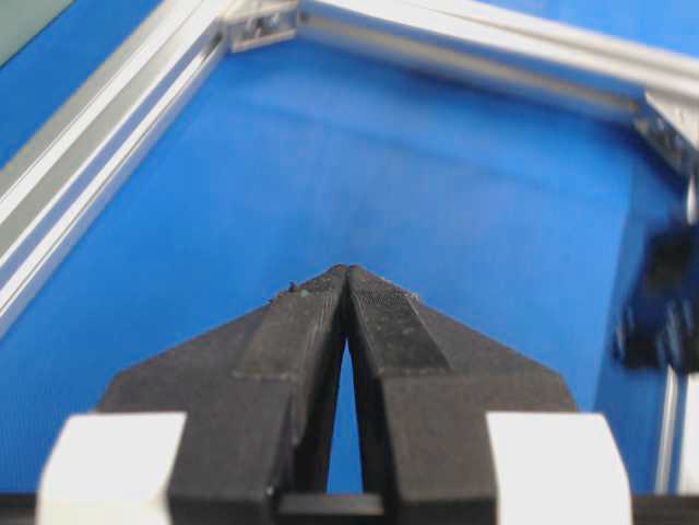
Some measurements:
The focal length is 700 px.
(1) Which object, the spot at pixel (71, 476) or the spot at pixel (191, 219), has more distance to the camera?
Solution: the spot at pixel (191, 219)
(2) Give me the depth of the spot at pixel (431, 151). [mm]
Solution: roughly 321 mm
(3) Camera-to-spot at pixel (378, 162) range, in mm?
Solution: roughly 315 mm
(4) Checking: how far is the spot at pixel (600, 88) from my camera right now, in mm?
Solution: roughly 326 mm
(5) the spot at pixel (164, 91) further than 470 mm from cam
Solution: nope
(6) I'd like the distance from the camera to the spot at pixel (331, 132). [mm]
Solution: roughly 326 mm
